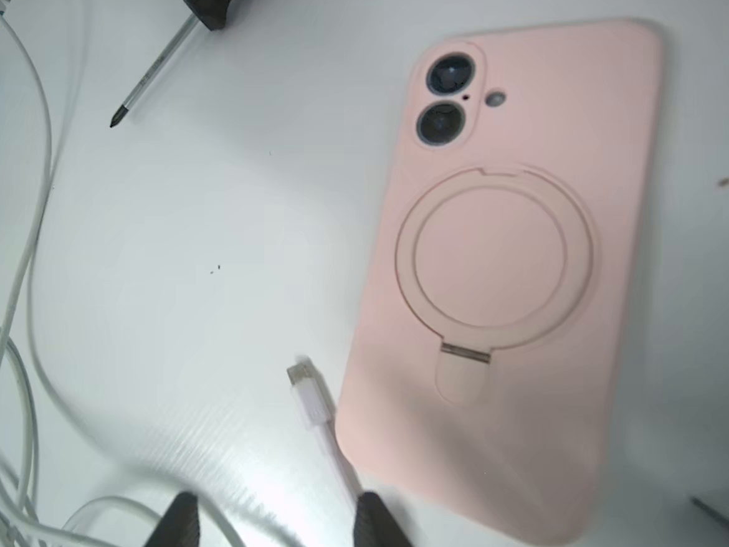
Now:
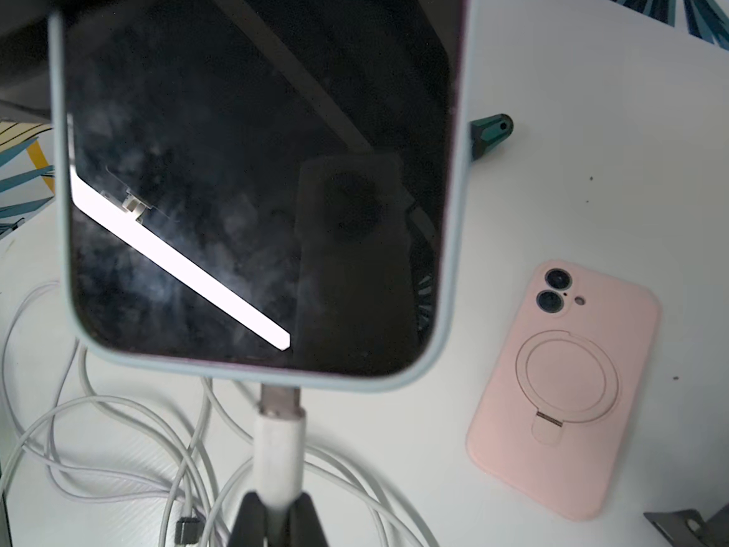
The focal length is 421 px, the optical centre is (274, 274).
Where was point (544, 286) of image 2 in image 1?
[428, 97]
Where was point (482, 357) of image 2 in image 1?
[351, 267]
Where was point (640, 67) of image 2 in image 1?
out of view
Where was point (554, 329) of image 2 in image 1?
[454, 174]
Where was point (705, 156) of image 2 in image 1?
out of view
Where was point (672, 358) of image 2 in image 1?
[709, 142]
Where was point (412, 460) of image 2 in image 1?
[269, 474]
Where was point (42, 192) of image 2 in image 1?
out of view
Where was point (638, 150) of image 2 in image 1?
out of view
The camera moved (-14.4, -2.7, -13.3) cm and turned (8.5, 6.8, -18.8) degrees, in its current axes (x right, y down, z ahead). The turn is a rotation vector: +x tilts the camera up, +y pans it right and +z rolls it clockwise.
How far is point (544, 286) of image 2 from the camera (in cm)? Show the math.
In image 1: (428, 97)
Lens distortion: small, but non-square pixels can throw off triangulation
Depth by eye ≈ 30.5 cm
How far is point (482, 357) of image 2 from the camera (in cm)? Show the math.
In image 1: (351, 267)
Lens distortion: small
Without the rotation = (351, 267) rotated by (-8.5, -6.8, 18.8) degrees = (290, 346)
Parallax in x = 290 - 482 = -192 px
Pixels from centre = 290 - 274 = 16 px
Depth = (focal length · move right - pixels from centre · move ahead) / parallax = (421 · (-14.4) - 16 · (-13.3)) / (-192) = (-6062.4 - (-212.8)) / (-192) = -5849.6 / (-192) = 30.5 cm
